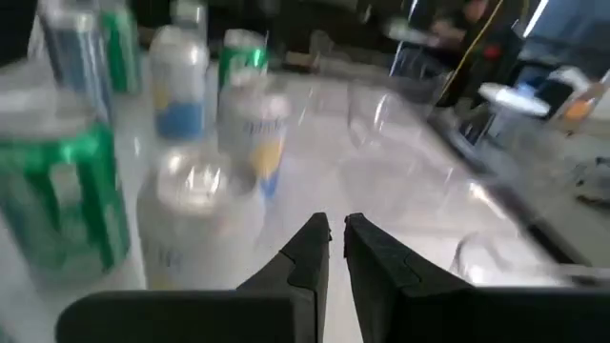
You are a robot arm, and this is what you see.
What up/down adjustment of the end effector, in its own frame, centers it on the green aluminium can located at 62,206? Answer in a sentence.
The gripper should go 28mm down.
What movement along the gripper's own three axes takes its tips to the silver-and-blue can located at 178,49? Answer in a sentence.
It needs 161mm left, 65mm up and 284mm forward.
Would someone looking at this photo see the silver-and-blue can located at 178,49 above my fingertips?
Yes.
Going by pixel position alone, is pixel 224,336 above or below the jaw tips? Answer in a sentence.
Pixel 224,336 appears below the jaw tips in the picture.
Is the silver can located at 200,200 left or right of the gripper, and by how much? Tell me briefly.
63mm left.
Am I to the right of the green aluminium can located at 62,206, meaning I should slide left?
Yes
